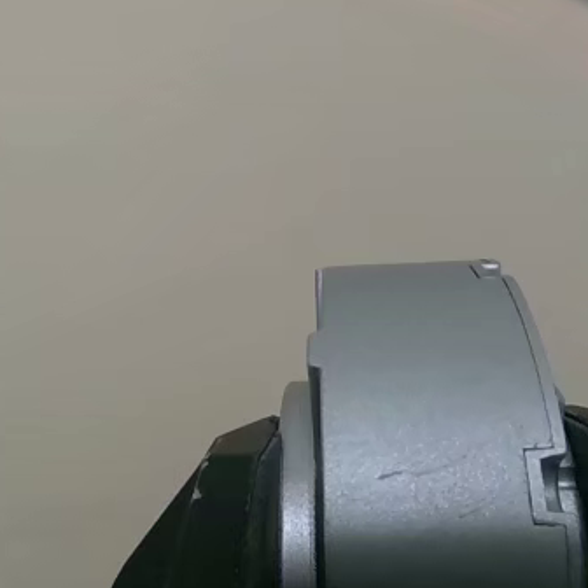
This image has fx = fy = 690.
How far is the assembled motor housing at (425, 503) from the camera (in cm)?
7.7
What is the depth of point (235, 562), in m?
0.065
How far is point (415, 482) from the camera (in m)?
0.078
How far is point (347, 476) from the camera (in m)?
0.078
